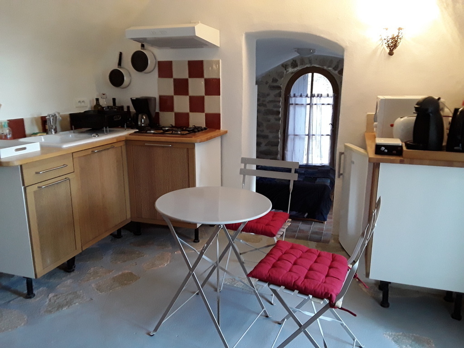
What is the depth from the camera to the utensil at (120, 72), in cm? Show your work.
Opposite edges: (119, 52), (130, 82)
Real span across the view ≈ 30.0 cm
Apparent span = sqrt((130 - 119)^2 + (82 - 52)^2) = 32 px
Focal length ≈ 360 px
Distance = focal length * real span / apparent span = 360 * 30.0 / 32 = 337.5 cm
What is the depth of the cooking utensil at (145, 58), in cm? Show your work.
Opposite edges: (134, 51), (153, 70)
Real span across the view ≈ 24.6 cm
Apparent span = sqrt((153 - 134)^2 + (70 - 51)^2) = 27 px
Distance = focal length * real span / apparent span = 360 * 24.6 / 27 = 328.0 cm
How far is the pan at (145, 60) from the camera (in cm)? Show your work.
Opposite edges: (134, 51), (153, 70)
Real span across the view ≈ 24.5 cm
Apparent span = sqrt((153 - 134)^2 + (70 - 51)^2) = 27 px
Distance = focal length * real span / apparent span = 360 * 24.5 / 27 = 326.7 cm
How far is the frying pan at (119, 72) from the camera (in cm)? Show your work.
Opposite edges: (119, 53), (130, 83)
Real span across the view ≈ 30.1 cm
Apparent span = sqrt((130 - 119)^2 + (83 - 53)^2) = 32 px
Distance = focal length * real span / apparent span = 360 * 30.1 / 32 = 338.6 cm
